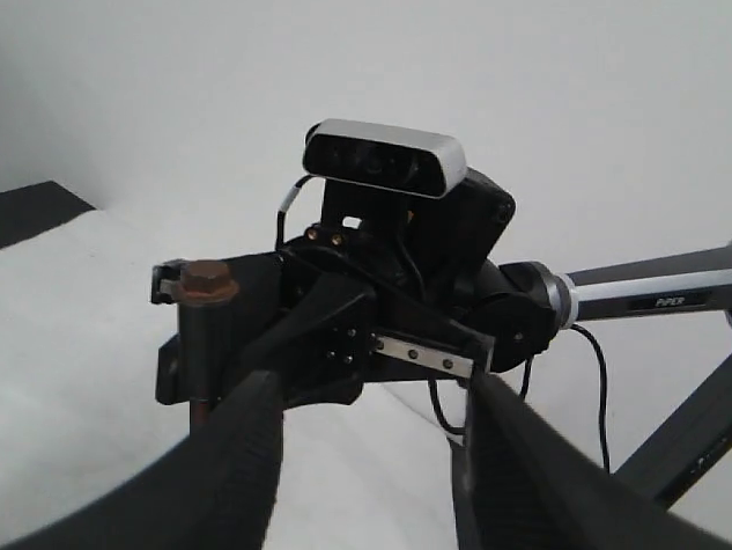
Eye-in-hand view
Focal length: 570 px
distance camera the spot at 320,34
604 millimetres.
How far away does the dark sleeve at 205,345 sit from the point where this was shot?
190 millimetres.
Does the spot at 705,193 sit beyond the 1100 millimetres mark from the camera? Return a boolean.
False
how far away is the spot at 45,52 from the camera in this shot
663 millimetres.
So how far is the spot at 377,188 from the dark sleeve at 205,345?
113 millimetres.
